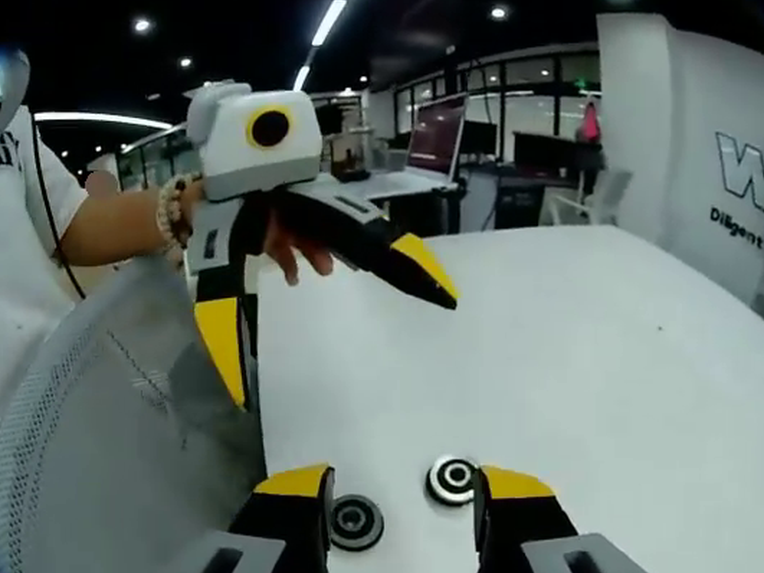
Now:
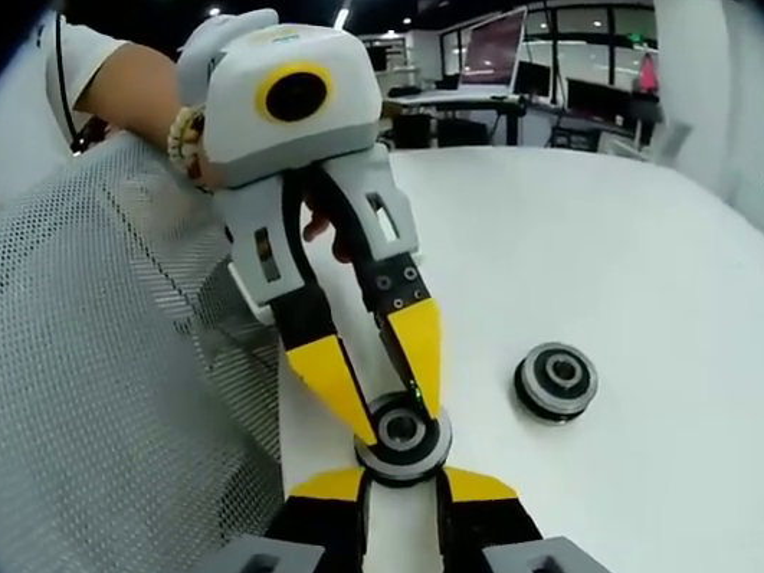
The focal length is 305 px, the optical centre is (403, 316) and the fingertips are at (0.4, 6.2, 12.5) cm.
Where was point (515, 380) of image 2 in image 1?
[426, 481]
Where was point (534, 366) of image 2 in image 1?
[437, 473]
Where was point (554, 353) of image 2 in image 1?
[452, 463]
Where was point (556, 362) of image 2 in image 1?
[452, 469]
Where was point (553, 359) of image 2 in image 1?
[450, 467]
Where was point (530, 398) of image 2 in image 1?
[436, 494]
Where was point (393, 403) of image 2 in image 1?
[346, 502]
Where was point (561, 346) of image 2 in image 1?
[458, 457]
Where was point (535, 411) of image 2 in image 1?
[442, 501]
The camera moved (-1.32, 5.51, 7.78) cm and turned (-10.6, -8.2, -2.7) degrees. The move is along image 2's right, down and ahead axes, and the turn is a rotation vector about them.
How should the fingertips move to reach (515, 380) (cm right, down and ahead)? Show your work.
Same point in image 1: (426, 481)
Lens distortion: too large to triangulate
Estimated depth ≈ 14.6 cm
Right of the camera ≈ 5.7 cm
Down from the camera ≈ 3.3 cm
From the fingertips = (right, down, depth) - fingertips = (5.7, 3.3, 14.6) - (0.4, 6.2, 12.5) = (5.3, -2.9, 2.1) cm
Is that point where the fingertips would close? no
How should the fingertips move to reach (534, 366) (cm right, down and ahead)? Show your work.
Same point in image 1: (437, 473)
Lens distortion: too large to triangulate
Estimated depth ≈ 14.0 cm
Right of the camera ≈ 6.5 cm
Down from the camera ≈ 2.5 cm
From the fingertips = (right, down, depth) - fingertips = (6.5, 2.5, 14.0) - (0.4, 6.2, 12.5) = (6.1, -3.7, 1.5) cm
Is that point where the fingertips would close? no
